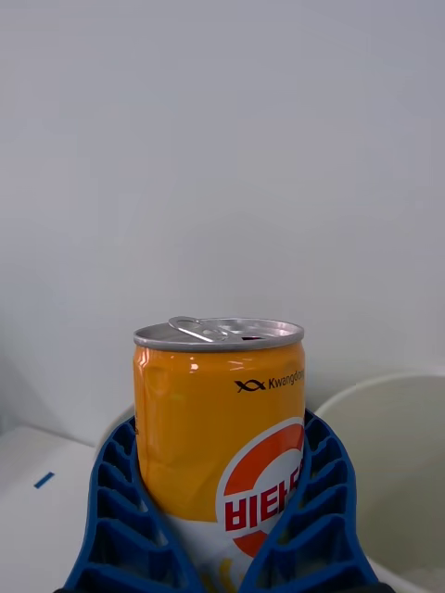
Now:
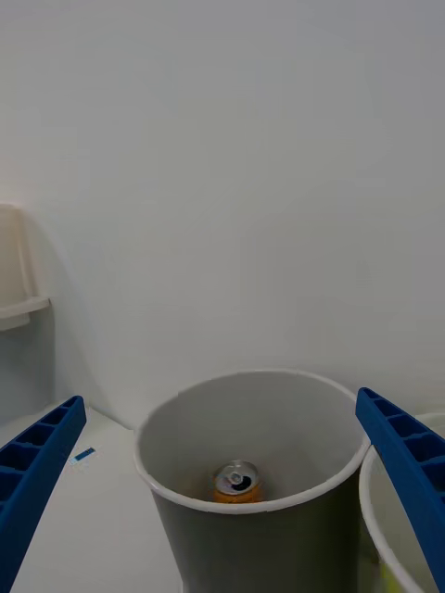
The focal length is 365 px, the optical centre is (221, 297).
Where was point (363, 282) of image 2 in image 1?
[290, 286]
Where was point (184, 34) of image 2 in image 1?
[86, 56]
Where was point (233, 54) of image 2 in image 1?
[138, 76]
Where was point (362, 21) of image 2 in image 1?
[255, 47]
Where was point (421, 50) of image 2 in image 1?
[310, 75]
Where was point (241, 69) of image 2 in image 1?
[148, 90]
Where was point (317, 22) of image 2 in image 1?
[214, 47]
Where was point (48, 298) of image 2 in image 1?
out of view
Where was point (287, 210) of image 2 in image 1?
[212, 225]
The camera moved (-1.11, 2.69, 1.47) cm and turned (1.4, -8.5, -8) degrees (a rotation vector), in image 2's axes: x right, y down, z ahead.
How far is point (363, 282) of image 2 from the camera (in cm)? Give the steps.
Match in image 1: (290, 286)
Lens distortion: small
Corrected for the turn = (290, 286) rotated by (-1.4, 8.5, 8) degrees = (348, 309)
Disparity in y = 309 - 282 = 27 px
Pixels from centre = 309 - 297 = 12 px
Depth = (focal length * move down - pixels from centre * move ahead) / disparity = (365 * 2.69 - 12 * 1.47) / 27 = (981.85 - 17.64) / 27 = 964.21 / 27 = 35.7 cm
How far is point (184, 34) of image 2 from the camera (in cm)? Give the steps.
Match in image 1: (86, 56)
Lens distortion: small
Corrected for the turn = (86, 56) rotated by (-1.4, 8.5, 8) degrees = (178, 65)
Disparity in y = 65 - 34 = 31 px
Pixels from centre = 65 - 297 = -232 px
Depth = (focal length * move down - pixels from centre * move ahead) / disparity = (365 * 2.69 - (-232) * 1.47) / 31 = (981.85 - (-341.04)) / 31 = 1322.89 / 31 = 42.7 cm
